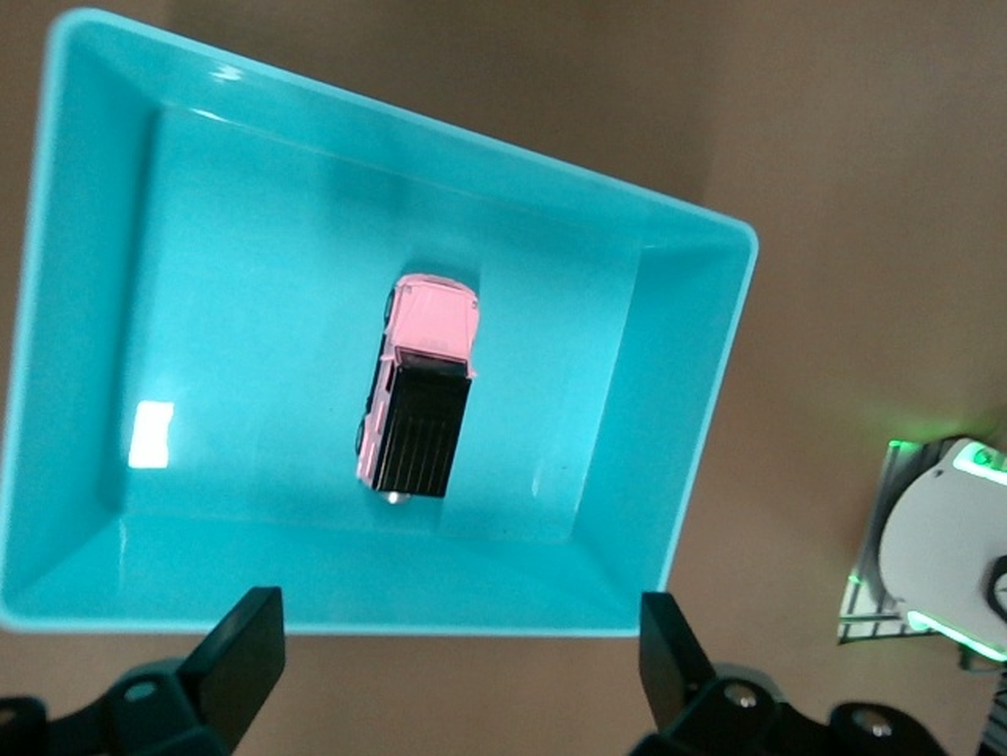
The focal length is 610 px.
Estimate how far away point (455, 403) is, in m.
0.342
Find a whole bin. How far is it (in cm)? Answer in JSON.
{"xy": [693, 410], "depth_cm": 35.0}
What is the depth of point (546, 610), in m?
0.351
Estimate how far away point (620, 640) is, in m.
0.480
